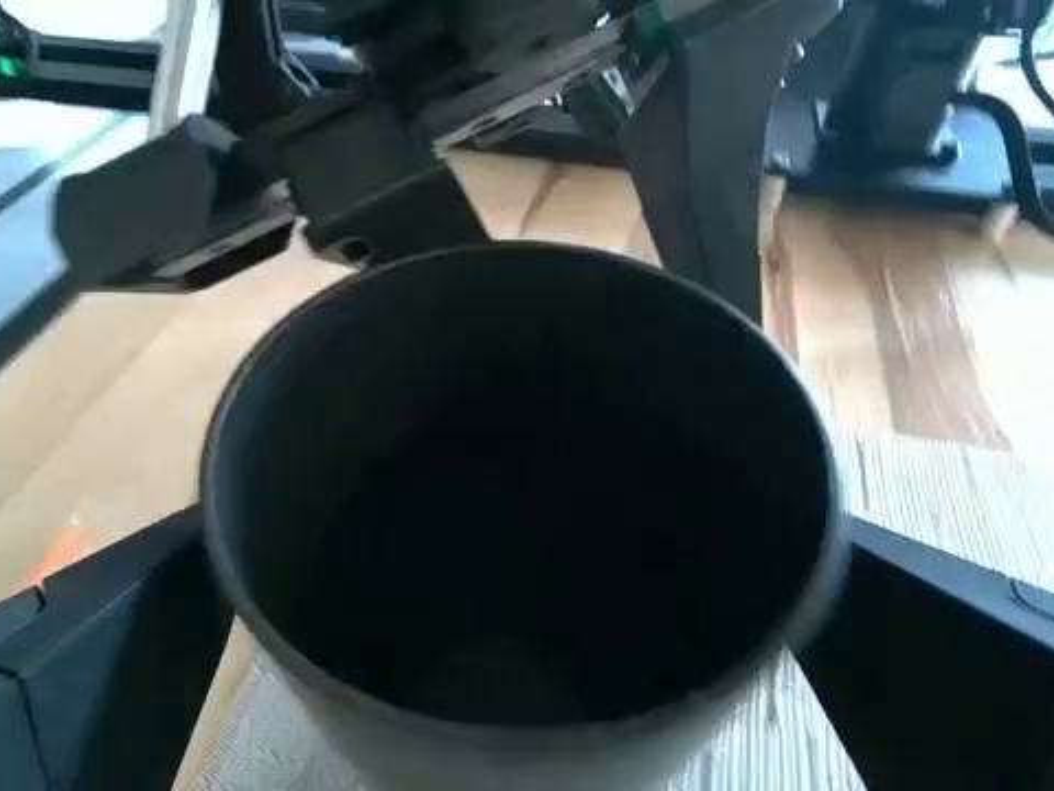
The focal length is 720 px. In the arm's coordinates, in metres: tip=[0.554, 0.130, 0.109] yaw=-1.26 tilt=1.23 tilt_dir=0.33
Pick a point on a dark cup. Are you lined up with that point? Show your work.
Dark cup: at (525, 541)
Spot straight below the gripper: (501, 709)
Offset right in the image ≈ 0.005 m
Offset up in the image ≈ 0.018 m
Image right, in the arm's axes = (cos(yaw), sin(yaw)) = (cos(-1.26), sin(-1.26)) = (0.306, -0.952)
Image up, in the arm's axes = (-sin(yaw), cos(yaw)) = (0.952, 0.306)
Move = offset right × image right + offset up × image up = 0.005 × (0.306, -0.952) + 0.018 × (0.952, 0.306) = (0.019, 0.001) m
Goal = tip + move = (0.554, 0.130) + (0.019, 0.001) = (0.573, 0.131) m
Length of the move = √(0.019² + 0.001²) = 0.019 m
Lined up (within 0.02 m)? 0.019 < 0.02, so yes
